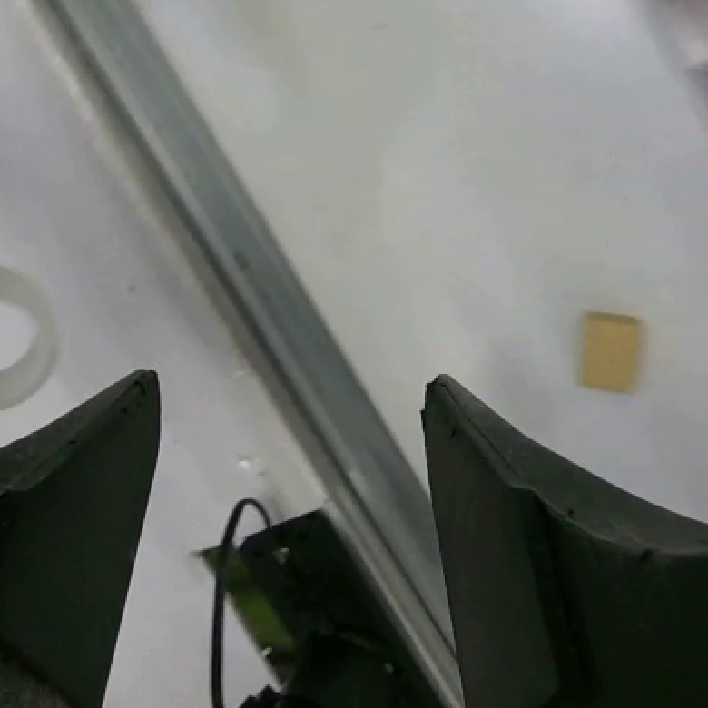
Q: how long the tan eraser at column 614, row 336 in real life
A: The object referred to as the tan eraser at column 614, row 336 is roughly 34 mm long.
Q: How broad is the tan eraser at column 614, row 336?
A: The tan eraser at column 614, row 336 is roughly 23 mm across.
